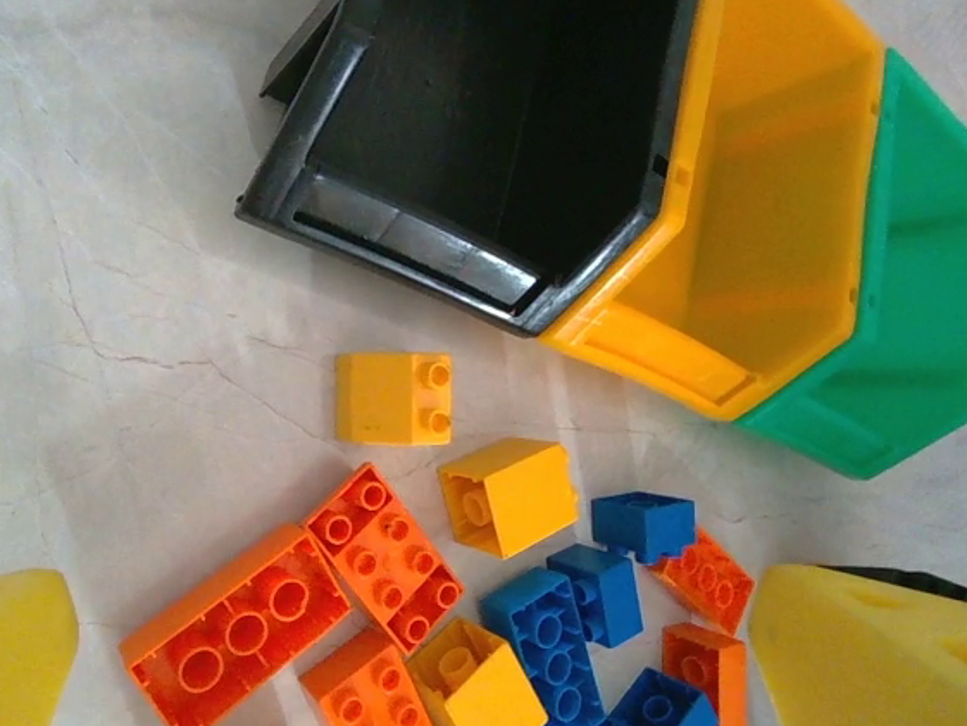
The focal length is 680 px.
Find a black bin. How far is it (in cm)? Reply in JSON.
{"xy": [478, 81], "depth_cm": 28.4}
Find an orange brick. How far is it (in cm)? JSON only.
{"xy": [364, 690], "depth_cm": 22.7}
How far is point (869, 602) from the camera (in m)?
0.077
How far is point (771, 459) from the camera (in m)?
0.377
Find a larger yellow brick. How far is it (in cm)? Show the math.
Location: (486, 711)
Edges: (432, 716), (520, 669)
Apparent span = √((520 - 432)² + (716 - 669)²) = 100 px
Real span ≈ 3.5 cm
Distance from the camera = focal length × real span / apparent span = 680 × 3.5 / 100 = 23.8 cm
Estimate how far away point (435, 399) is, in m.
0.235
